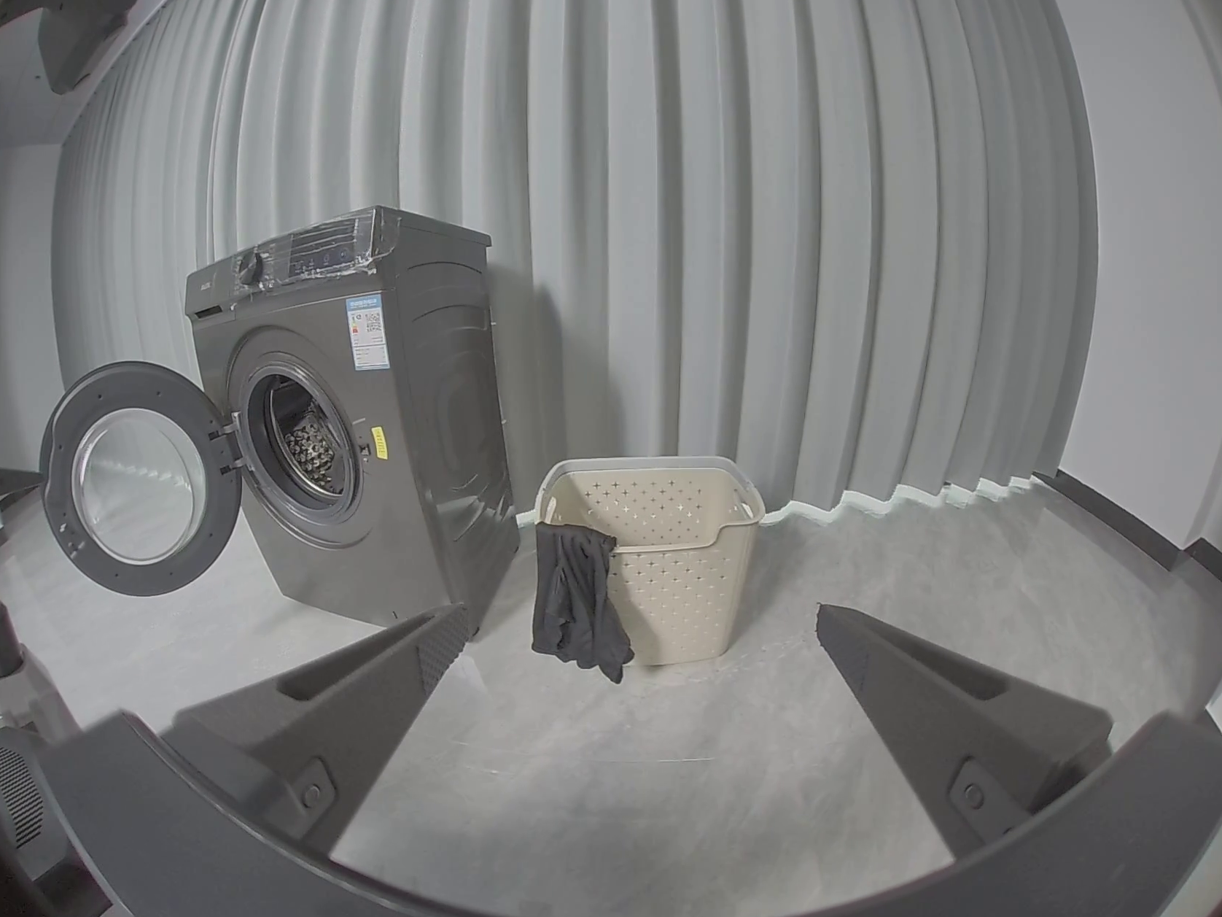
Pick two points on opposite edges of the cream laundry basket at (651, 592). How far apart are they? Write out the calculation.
True span ≈ 42.2 cm
Opposite edges: (648, 458), (653, 665)
Span in the image = √((653 - 648)² + (665 - 458)²) = 207 px
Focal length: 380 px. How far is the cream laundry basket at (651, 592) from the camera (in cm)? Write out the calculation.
Distance from the camera = focal length × true span / span in the image = 380 × 42.2 / 207 = 77.5 cm
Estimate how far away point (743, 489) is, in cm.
70.0
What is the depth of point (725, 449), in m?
1.116
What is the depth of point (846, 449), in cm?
110.0
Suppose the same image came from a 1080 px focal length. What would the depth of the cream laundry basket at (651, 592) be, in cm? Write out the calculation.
Distance from the camera = focal length × true span / span in the image = 1080 × 42.2 / 207 = 220.2 cm
